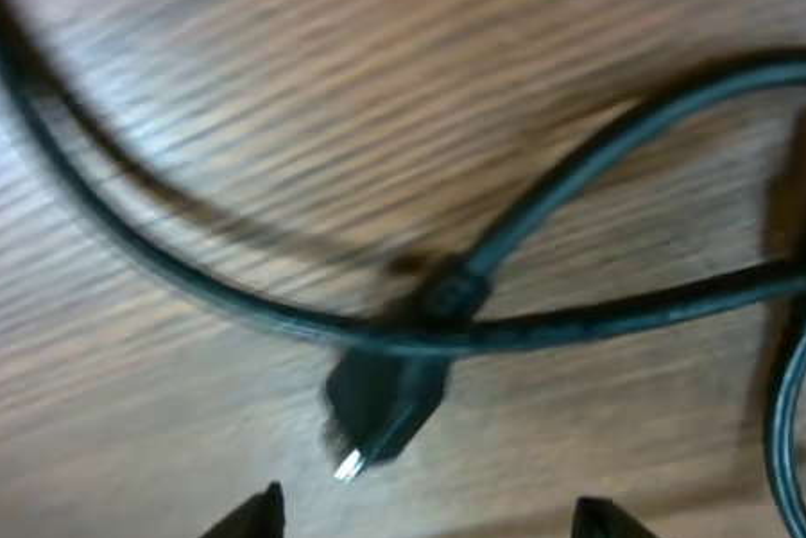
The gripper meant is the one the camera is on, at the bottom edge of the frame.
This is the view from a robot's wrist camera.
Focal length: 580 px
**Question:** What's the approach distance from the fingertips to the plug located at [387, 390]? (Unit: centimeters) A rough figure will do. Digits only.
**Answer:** 3

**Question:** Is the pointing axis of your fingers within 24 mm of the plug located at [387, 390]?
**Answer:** Yes.

